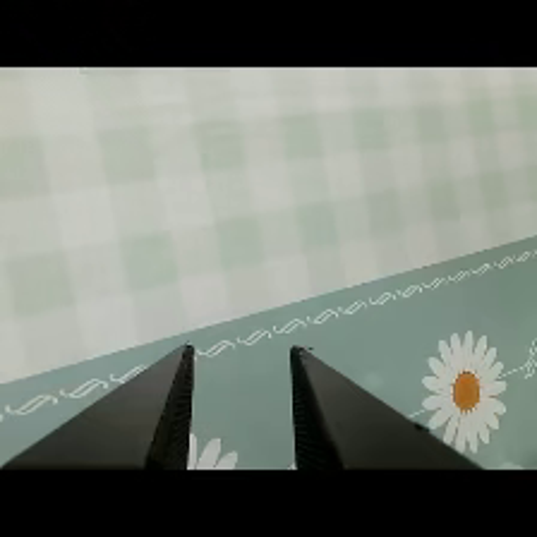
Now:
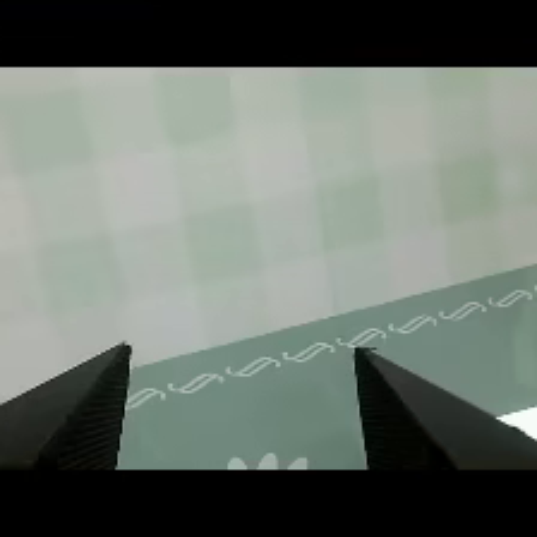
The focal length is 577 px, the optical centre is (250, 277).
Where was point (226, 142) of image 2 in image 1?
[154, 187]
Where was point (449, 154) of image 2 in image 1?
[307, 204]
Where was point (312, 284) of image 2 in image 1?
[219, 294]
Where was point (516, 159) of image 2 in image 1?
[351, 210]
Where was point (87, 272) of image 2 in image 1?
[48, 281]
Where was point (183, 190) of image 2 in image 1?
[123, 220]
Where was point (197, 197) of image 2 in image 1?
[133, 226]
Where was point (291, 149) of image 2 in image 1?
[200, 195]
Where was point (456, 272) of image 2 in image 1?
[320, 288]
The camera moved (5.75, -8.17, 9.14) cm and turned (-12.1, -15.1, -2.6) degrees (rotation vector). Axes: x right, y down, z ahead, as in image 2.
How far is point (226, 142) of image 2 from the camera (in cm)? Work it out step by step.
Match in image 1: (154, 187)
Lens distortion: small
With the camera's turn undone = (154, 187) rotated by (12.1, 15.1, 2.6) degrees = (314, 56)
Parallax in x = 314 - 226 = 88 px
Pixels from centre = 314 - 250 = 64 px
Depth = (focal length × move right - pixels from centre × move ahead) / parallax = (577 × 5.75 - 64 × 9.14) / 88 = (3317.75 - 584.96) / 88 = 2732.79 / 88 = 31.1 cm
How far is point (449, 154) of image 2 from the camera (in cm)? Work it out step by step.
Match in image 1: (307, 204)
Lens distortion: small
With the camera's turn undone = (307, 204) rotated by (12.1, 15.1, 2.6) degrees = (483, 71)
Parallax in y = 71 - 154 = -83 px
Pixels from centre = 71 - 277 = -206 px
Depth = (focal length × move down - pixels from centre × move ahead) / parallax = (577 × (-8.17) - (-206) × 9.14) / (-83) = (-4714.09 - (-1882.84)) / (-83) = -2831.25 / (-83) = 34.1 cm
